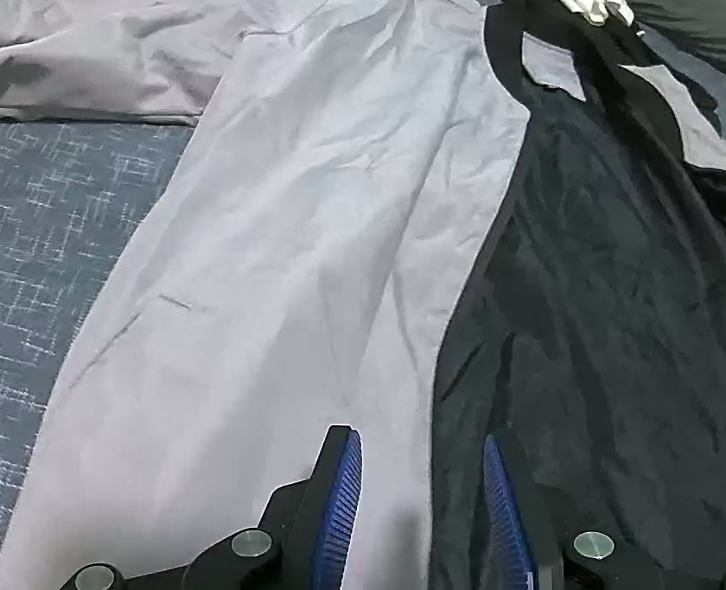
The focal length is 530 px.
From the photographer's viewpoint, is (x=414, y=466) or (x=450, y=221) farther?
(x=450, y=221)

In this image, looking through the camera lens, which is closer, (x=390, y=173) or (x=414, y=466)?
(x=414, y=466)

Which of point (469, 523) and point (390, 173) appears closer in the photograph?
point (469, 523)

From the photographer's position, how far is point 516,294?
0.275 metres

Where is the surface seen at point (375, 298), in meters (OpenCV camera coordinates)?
(0.005, 0.001, 0.221)

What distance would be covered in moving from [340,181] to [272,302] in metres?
0.073

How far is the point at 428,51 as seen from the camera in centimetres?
34.6

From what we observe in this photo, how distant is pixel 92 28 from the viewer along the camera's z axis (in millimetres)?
216

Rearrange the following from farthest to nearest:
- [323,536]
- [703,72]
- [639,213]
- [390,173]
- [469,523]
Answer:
[703,72] → [639,213] → [390,173] → [469,523] → [323,536]

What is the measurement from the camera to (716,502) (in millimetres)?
249

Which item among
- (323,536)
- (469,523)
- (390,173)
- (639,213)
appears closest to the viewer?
(323,536)

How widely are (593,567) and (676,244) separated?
1.234 feet

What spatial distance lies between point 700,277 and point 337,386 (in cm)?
31.9

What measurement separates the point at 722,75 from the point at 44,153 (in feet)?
3.716

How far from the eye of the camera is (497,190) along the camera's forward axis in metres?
0.306

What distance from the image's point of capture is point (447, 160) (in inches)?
11.48

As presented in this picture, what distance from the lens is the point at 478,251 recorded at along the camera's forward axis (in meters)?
0.274

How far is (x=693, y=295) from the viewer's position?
1.133 feet

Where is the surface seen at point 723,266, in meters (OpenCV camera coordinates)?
(0.288, -0.025, 0.362)

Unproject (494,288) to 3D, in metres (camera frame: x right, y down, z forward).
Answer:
(0.067, -0.003, 0.269)

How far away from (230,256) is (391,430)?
88 mm

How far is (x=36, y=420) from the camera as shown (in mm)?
164

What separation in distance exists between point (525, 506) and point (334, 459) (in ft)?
0.131
